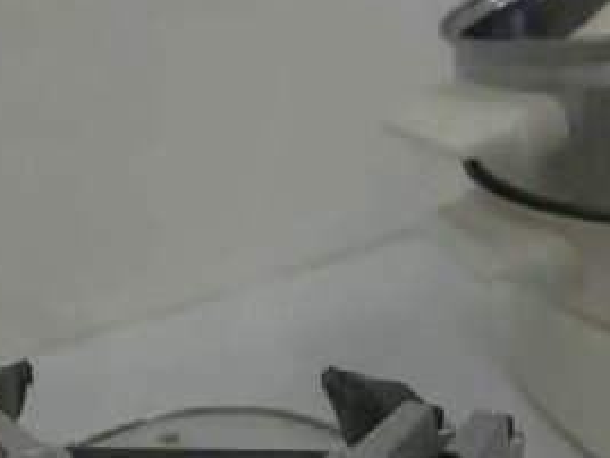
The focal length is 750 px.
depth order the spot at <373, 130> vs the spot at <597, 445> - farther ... spot at <373, 130>
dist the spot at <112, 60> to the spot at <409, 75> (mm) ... 251
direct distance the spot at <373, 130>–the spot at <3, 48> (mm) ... 322
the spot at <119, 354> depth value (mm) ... 627
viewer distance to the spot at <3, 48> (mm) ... 578
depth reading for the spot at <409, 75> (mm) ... 656
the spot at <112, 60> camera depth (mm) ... 600
